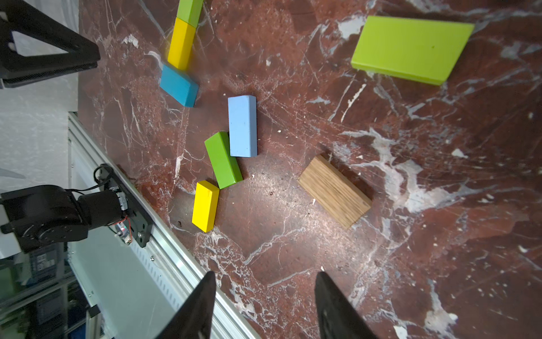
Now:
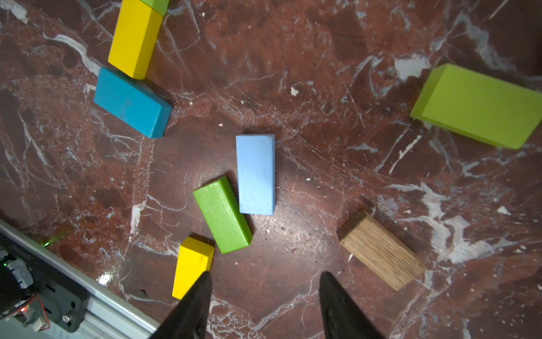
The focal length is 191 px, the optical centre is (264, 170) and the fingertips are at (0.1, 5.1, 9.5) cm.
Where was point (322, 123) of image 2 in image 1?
[287, 83]
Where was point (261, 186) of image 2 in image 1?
[242, 134]
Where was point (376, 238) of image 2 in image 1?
[324, 176]
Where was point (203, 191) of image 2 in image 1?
[209, 140]
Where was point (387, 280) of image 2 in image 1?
[336, 218]
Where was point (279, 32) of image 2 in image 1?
[258, 22]
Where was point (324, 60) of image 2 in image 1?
[287, 35]
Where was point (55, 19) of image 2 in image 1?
[148, 42]
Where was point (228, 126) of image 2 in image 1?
[228, 95]
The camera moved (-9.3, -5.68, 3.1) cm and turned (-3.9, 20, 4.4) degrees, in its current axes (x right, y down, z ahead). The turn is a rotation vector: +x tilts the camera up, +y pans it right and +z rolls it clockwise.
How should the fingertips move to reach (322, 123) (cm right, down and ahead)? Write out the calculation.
In image 1: (287, 83)
Lens distortion: small
Corrected for the turn = (287, 83) rotated by (3.9, -20, -4.4) degrees = (211, 65)
Disparity in x = 211 - 322 = -111 px
Pixels from centre = 211 - 264 = -53 px
Depth = (focal length × move right - pixels from centre × move ahead) / disparity = (191 × (-9.3) - (-53) × 3.1) / (-111) = (-1776.3 - (-164.3)) / (-111) = -1612 / (-111) = 14.5 cm
Right of the camera ≈ 4.4 cm
Down from the camera ≈ -3.4 cm
From the fingertips = (right, down, depth) - fingertips = (4.4, -3.4, 14.5) - (0.1, 5.1, 9.5) = (4.3, -8.5, 5.0) cm
If I closed now, would that point be between the fingertips? no
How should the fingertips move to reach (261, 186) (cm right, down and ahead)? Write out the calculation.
In image 1: (242, 134)
Lens distortion: small
Corrected for the turn = (242, 134) rotated by (3.9, -20, -4.4) degrees = (164, 120)
Disparity in x = 164 - 261 = -97 px
Pixels from centre = 164 - 264 = -100 px
Depth = (focal length × move right - pixels from centre × move ahead) / disparity = (191 × (-9.3) - (-100) × 3.1) / (-97) = (-1776.3 - (-310)) / (-97) = -1466.3 / (-97) = 15.1 cm
Right of the camera = (x - centre x) × depth / focal length = (261 - 264) × 15.1 / 191 = -0.2 cm
Down from the camera = (y - centre y) × depth / focal length = (186 - 170) × 15.1 / 191 = 1.3 cm
From the fingertips = (right, down, depth) - fingertips = (-0.2, 1.3, 15.1) - (0.1, 5.1, 9.5) = (-0.3, -3.8, 5.6) cm
If I closed now, would that point be between the fingertips? no
